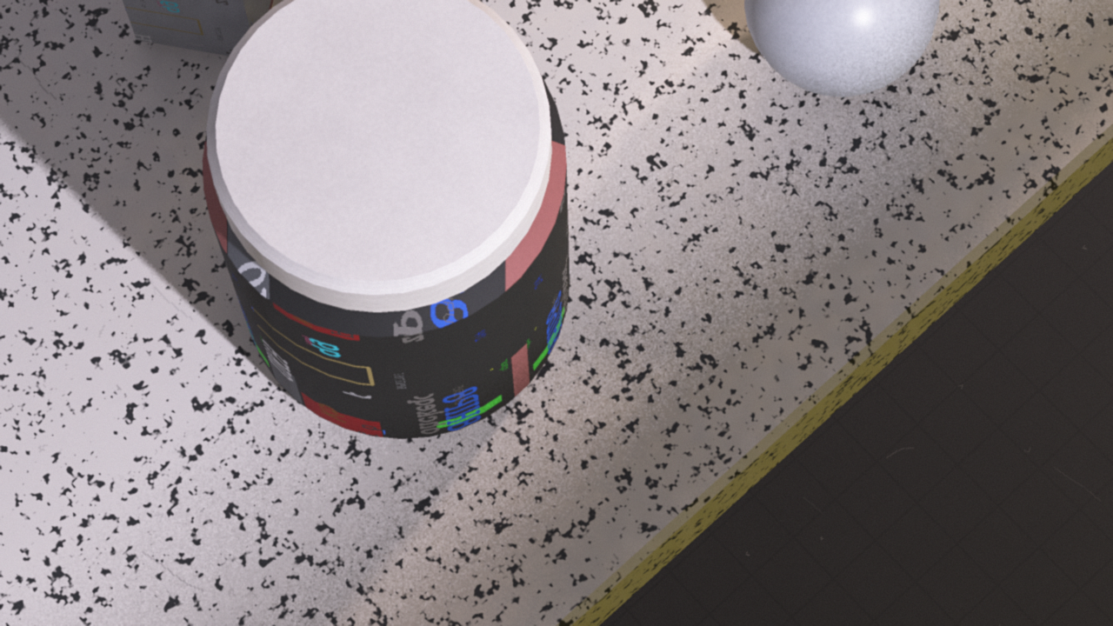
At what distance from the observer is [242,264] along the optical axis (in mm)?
637

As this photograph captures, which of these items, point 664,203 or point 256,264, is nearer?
point 256,264

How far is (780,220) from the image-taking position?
726 millimetres

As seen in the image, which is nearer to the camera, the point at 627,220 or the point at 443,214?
the point at 443,214

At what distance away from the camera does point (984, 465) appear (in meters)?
1.371

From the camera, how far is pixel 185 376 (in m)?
0.717

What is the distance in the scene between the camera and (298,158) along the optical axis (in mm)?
623

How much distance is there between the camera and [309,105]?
627mm

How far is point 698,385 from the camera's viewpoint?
28.16 inches

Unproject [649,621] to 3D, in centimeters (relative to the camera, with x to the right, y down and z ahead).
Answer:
(3.9, 12.8, 135.3)

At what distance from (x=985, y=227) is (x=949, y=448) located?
0.657 m

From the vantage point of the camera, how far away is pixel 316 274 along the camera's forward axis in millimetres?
617

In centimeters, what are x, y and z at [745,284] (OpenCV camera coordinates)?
(4.2, -0.6, 72.2)

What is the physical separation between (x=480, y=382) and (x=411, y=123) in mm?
76

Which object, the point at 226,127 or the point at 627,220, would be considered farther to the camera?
the point at 627,220

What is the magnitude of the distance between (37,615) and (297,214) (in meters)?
0.132
